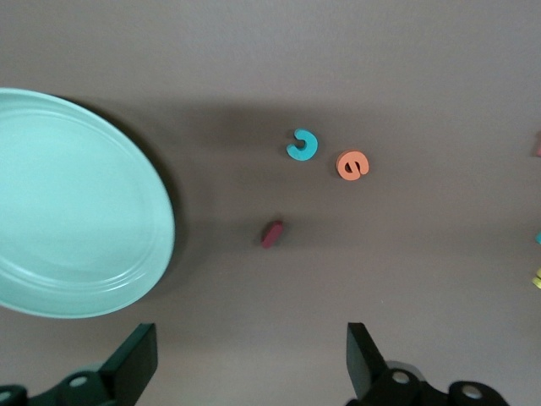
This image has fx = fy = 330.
**So how far away from us is the green plate near [77, 204] in this picture in m?**
0.274

**Does pixel [46, 58] fall at a range of less than 0.5 meters from the camera? (Y/N)**
Y

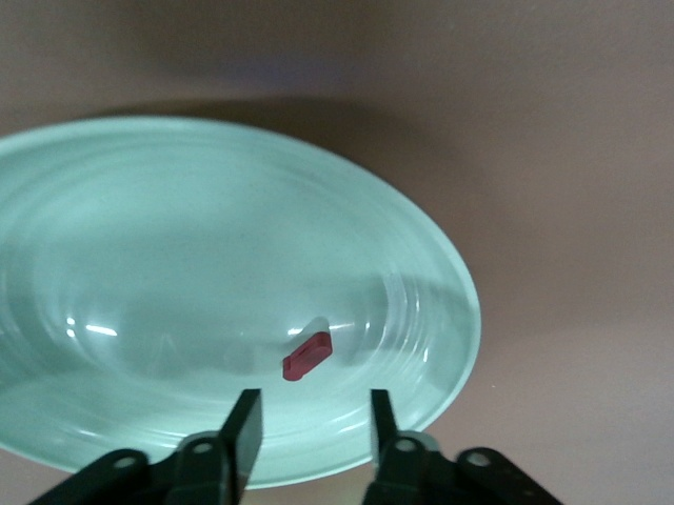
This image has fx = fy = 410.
**So how far away from us is the green plate near [125, 211] in this picture in m?**
0.126

**Does pixel [645, 273] fall at a range of less than 0.1 meters from the camera? (Y/N)**
N

